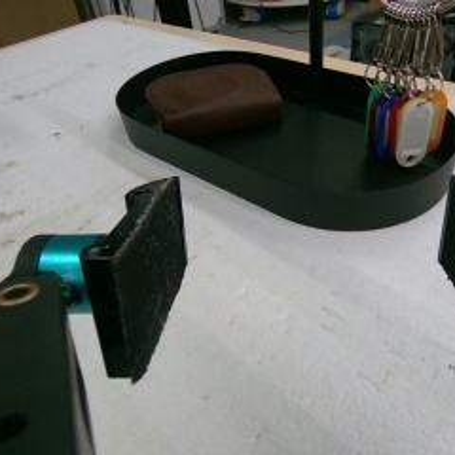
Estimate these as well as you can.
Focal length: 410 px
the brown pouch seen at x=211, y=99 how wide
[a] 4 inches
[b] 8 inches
a
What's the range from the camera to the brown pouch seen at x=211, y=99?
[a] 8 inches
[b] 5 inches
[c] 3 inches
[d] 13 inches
d
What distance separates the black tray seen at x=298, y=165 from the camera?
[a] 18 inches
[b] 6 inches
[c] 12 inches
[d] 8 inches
c
